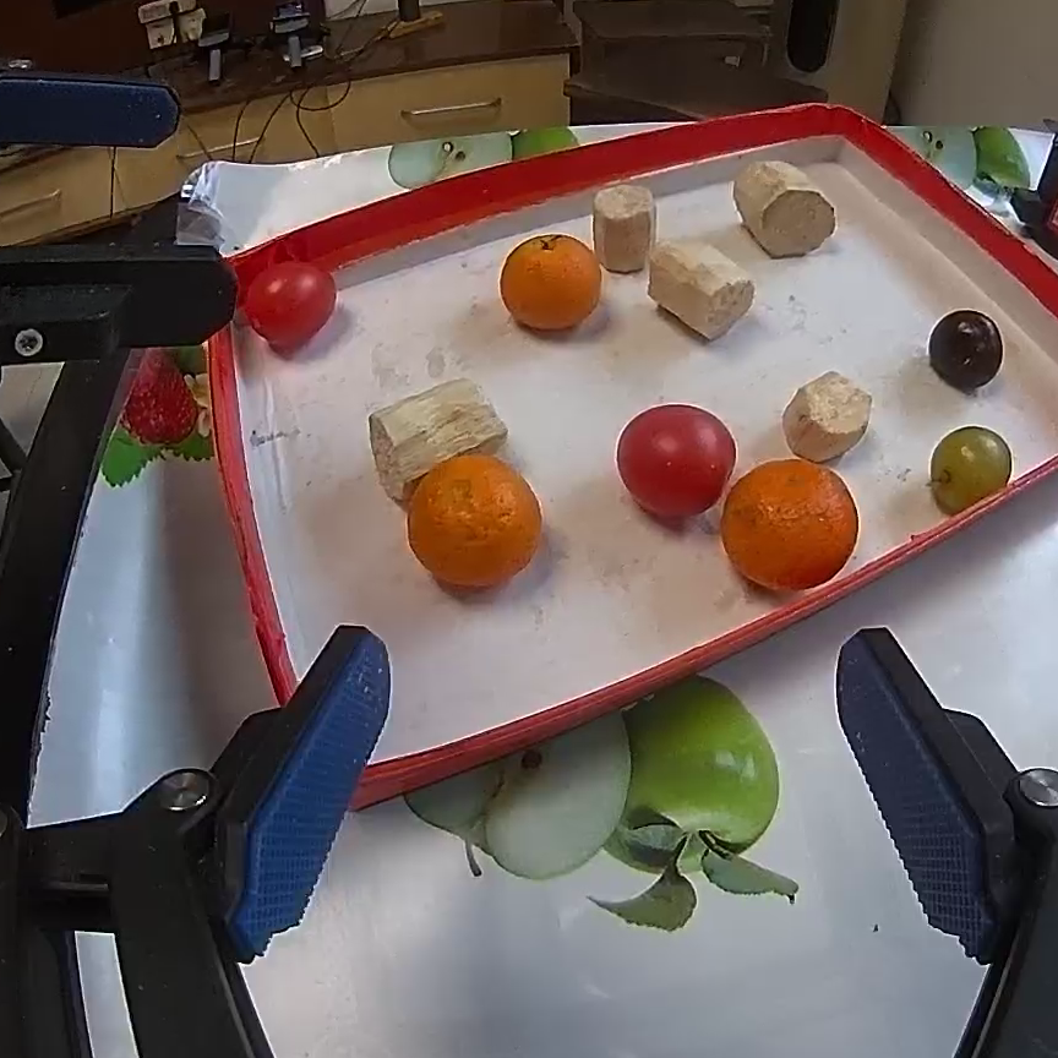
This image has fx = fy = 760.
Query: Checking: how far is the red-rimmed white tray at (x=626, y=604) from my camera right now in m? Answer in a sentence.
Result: I'd say 0.20 m.
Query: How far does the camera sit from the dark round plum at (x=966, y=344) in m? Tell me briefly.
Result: 0.25 m, roughly.
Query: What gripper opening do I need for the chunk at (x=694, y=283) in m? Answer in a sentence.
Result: It's about 0.03 m across.
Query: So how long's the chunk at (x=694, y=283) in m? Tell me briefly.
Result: About 0.04 m, I think.
